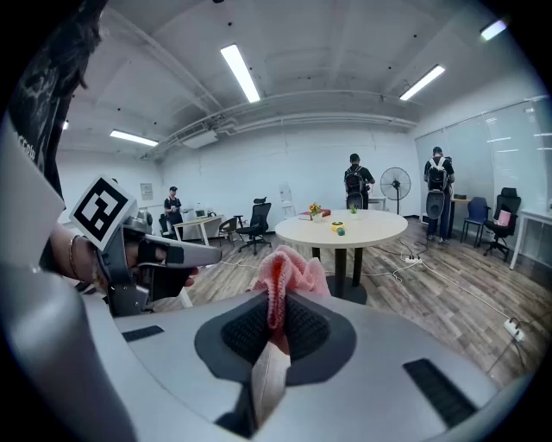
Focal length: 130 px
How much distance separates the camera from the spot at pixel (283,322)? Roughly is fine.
About 4 in.

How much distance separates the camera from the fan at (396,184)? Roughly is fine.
About 101 in.

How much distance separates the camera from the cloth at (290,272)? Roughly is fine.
About 4 in.

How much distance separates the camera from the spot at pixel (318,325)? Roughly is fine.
About 2 in.

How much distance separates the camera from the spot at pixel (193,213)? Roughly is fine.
About 152 in.

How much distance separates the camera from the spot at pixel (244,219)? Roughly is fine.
About 147 in.

